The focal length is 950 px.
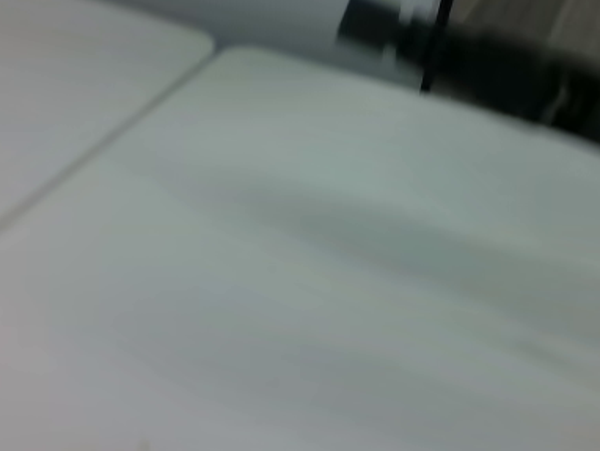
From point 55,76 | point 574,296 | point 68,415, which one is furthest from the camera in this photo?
point 55,76

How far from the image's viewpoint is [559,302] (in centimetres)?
53.4

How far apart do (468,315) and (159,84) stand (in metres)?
0.289

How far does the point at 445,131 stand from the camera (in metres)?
0.673

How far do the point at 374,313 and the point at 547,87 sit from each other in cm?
17.4

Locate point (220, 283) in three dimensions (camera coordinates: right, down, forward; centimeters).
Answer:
(-4.2, 3.1, 50.6)

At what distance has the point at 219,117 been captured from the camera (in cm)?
64.7

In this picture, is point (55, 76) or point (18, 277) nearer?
point (18, 277)

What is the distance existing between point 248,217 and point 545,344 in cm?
18.0

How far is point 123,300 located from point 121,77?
23.9 centimetres

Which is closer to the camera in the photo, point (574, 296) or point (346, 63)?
point (574, 296)

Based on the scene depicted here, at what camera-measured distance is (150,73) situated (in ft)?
2.246

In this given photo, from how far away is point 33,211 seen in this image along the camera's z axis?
535 mm

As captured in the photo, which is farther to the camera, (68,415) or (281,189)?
(281,189)

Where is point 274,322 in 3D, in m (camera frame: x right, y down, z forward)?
(-0.013, 0.050, 0.487)

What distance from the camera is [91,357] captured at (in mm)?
450

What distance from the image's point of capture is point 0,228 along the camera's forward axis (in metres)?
0.519

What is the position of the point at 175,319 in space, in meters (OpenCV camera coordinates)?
(-0.062, 0.047, 0.479)

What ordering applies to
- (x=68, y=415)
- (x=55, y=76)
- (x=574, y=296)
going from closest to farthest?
1. (x=68, y=415)
2. (x=574, y=296)
3. (x=55, y=76)

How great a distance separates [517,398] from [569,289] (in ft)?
0.332

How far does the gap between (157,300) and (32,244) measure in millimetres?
80

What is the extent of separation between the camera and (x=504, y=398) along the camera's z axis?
467 mm

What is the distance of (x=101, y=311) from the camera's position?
47.6 centimetres
